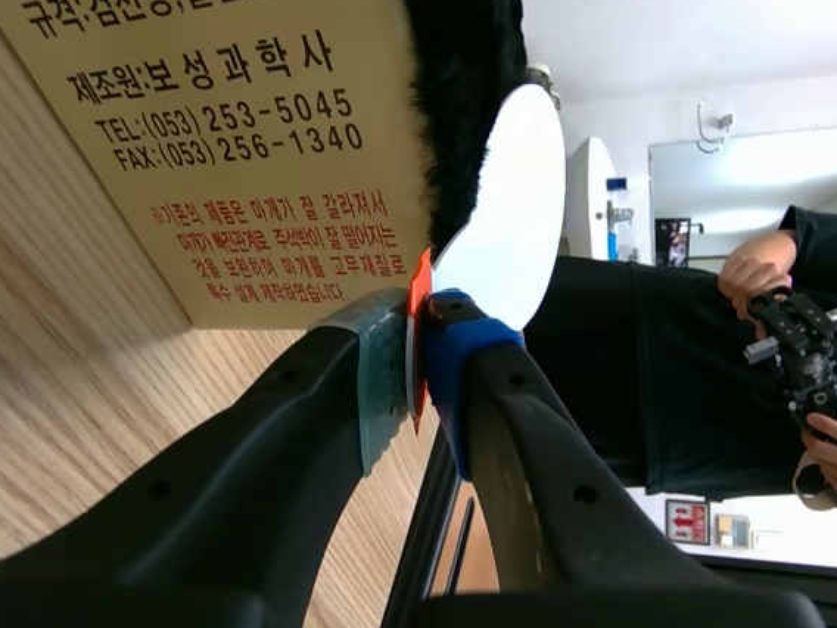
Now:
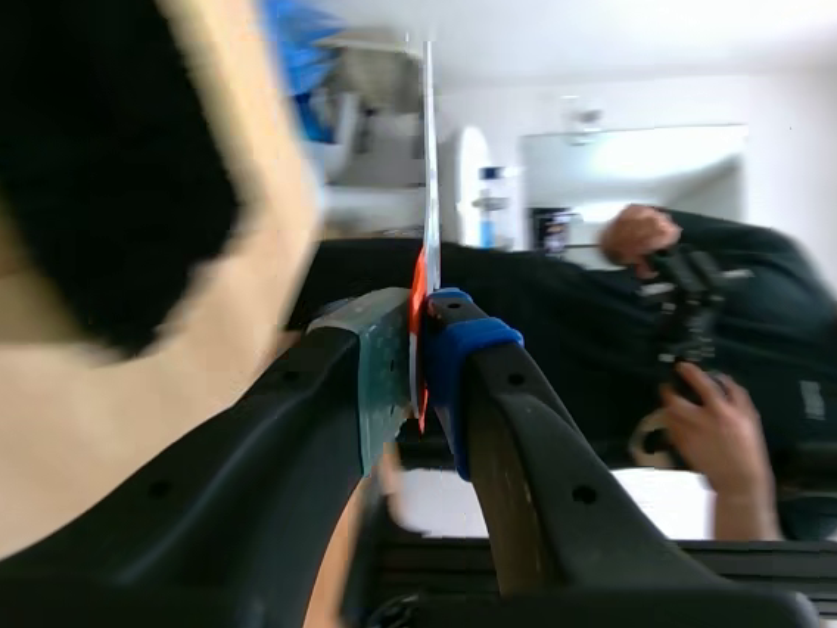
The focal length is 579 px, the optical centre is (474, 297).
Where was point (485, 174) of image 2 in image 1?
[610, 186]
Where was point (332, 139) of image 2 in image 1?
hidden
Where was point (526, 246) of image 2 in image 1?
[651, 258]
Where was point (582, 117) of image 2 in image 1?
[716, 123]
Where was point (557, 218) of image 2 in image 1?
[681, 229]
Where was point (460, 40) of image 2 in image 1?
[587, 53]
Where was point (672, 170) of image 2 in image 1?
[815, 173]
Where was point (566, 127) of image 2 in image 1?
[697, 134]
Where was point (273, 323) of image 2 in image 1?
hidden
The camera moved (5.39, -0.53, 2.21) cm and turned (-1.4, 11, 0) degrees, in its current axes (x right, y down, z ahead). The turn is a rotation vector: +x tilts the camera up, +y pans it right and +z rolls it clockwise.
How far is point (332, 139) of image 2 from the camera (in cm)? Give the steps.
Match in image 1: hidden, so can't triangulate
Estimated depth ≈ 207.7 cm
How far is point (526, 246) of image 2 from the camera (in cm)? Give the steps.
Match in image 1: (651, 258)
Lens distortion: small
With the camera's turn undone = (651, 258) rotated by (1.4, -11, 0) degrees = (535, 245)
Parallax in x = 535 − 526 = 9 px, too small to triangulate
Estimated depth ≈ 241.9 cm
